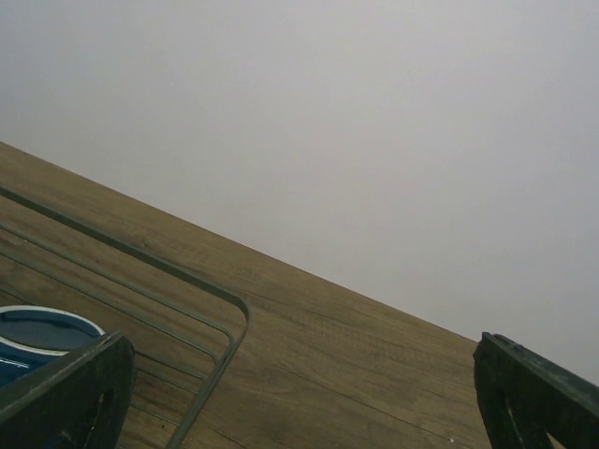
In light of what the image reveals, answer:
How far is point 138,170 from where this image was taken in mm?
532

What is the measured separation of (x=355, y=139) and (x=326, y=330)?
0.233 metres

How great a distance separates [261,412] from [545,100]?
409 millimetres

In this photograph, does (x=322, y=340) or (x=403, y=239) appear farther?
(x=403, y=239)

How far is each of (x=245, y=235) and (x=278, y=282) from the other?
0.290 ft

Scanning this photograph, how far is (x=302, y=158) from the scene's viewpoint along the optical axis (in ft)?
1.491

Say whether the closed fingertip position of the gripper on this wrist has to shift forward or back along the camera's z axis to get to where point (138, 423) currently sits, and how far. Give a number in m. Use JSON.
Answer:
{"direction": "forward", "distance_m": 0.209}

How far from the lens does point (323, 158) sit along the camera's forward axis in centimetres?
44.7

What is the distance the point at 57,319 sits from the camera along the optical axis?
9.71 inches

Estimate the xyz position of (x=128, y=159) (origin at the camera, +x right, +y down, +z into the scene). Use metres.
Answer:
(-0.245, -0.094, 0.527)

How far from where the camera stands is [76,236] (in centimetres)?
46.1

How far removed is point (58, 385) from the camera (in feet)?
0.219

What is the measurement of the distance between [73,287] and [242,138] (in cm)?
25.8

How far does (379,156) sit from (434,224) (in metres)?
0.110

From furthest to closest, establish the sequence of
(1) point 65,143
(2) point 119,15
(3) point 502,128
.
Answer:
(1) point 65,143 > (2) point 119,15 > (3) point 502,128

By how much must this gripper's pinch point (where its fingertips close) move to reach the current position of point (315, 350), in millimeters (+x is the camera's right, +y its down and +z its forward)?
(19, 110, 324)

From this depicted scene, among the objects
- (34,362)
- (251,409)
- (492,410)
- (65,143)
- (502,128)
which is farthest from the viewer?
(65,143)

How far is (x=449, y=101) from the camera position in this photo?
0.380 meters

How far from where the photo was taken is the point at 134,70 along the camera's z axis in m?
0.460

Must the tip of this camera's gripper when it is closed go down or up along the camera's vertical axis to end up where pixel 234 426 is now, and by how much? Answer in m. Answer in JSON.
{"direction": "down", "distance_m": 0.146}

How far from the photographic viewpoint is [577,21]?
1.059ft

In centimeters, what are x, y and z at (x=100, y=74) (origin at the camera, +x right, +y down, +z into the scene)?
(-25.9, -19.7, 47.5)

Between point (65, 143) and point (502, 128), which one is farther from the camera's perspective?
point (65, 143)

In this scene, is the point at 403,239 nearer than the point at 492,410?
No

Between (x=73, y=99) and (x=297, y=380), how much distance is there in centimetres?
47.6

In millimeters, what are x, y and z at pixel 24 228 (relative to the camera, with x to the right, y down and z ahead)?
(-337, 5, 446)

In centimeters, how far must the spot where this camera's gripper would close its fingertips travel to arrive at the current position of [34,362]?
18.3
